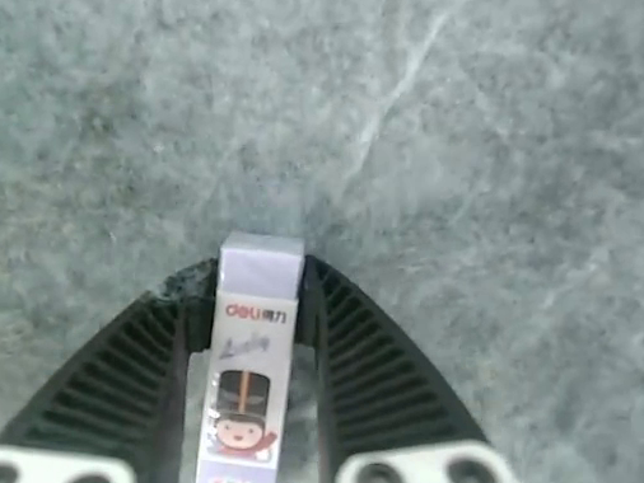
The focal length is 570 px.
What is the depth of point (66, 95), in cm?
14.5
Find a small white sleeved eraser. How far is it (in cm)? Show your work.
Pixel: (250, 352)
Endpoints: (210, 361), (291, 370)
Size in pixels = √((291 - 210)² + (370 - 361)²) = 81 px
True size ≈ 1.7 cm
Depth = focal length · true size / size in pixels = 570 · 1.7 / 81 = 12.0 cm
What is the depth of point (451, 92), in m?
0.143
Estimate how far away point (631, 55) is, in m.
0.141
